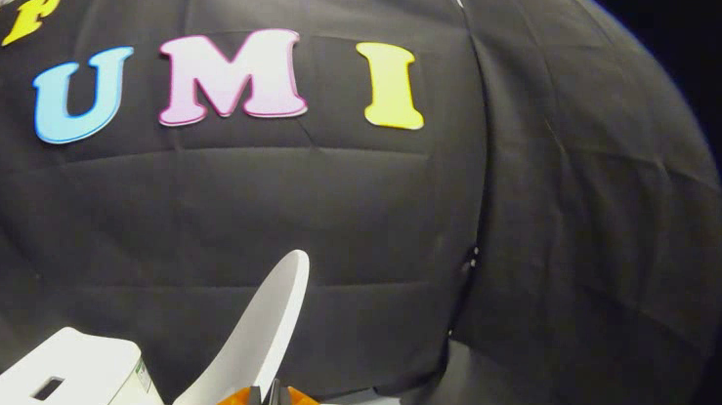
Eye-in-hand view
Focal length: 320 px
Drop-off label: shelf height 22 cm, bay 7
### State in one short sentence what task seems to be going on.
A gripper with orange tips seems to be working near a white object with an upright curved panel, but the exact task isn't clear.

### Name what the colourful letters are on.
the black cloth

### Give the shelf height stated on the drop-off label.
22 cm

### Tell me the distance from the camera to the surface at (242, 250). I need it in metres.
0.794 meters

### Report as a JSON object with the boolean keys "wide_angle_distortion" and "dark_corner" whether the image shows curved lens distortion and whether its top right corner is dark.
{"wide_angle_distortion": true, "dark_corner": true}

